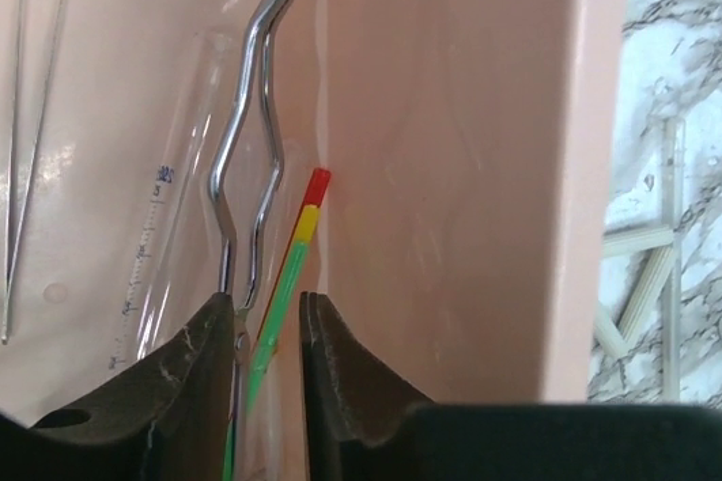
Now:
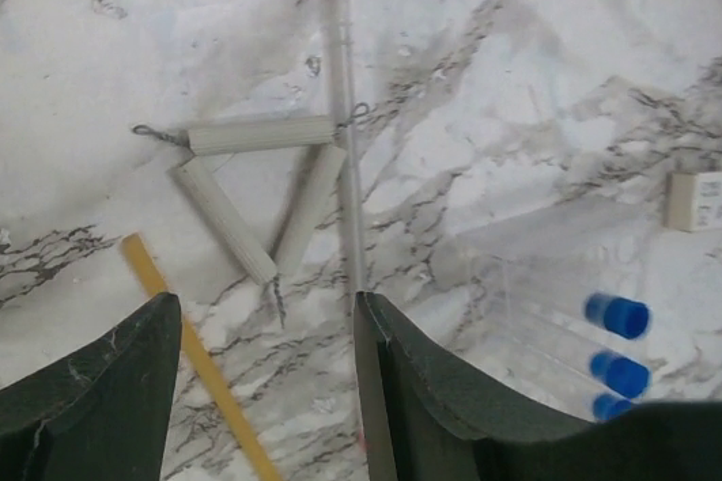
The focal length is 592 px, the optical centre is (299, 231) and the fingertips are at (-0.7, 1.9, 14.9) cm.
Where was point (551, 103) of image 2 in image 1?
out of view
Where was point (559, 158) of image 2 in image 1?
out of view
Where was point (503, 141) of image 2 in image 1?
out of view
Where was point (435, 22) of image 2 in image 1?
out of view
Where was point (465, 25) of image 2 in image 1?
out of view
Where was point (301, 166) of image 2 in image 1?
[637, 262]
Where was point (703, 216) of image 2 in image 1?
out of view
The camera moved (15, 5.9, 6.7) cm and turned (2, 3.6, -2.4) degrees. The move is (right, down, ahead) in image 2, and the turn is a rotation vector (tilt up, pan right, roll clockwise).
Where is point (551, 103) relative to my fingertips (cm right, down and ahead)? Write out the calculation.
In image 1: out of view, so can't triangulate
Depth ≈ 27.6 cm
Right of the camera ≈ 11.9 cm
Down from the camera ≈ -6.0 cm
Offset = (right, down, depth) - fingertips = (11.9, -6.0, 27.6) - (-0.7, 1.9, 14.9) = (12.6, -7.9, 12.7) cm
Between the fingers? no
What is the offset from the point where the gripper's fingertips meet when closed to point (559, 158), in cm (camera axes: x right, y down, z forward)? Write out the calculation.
In image 1: out of view, so can't triangulate
Depth ≈ 28.3 cm
Right of the camera = (x - centre x) · depth / focal length = (559 - 299) · 28.3 / 592 = 12.4 cm
Down from the camera = (y - centre y) · depth / focal length = (158 - 231) · 28.3 / 592 = -3.5 cm
Offset = (right, down, depth) - fingertips = (12.4, -3.5, 28.3) - (-0.7, 1.9, 14.9) = (13.1, -5.4, 13.4) cm
Between the fingers? no
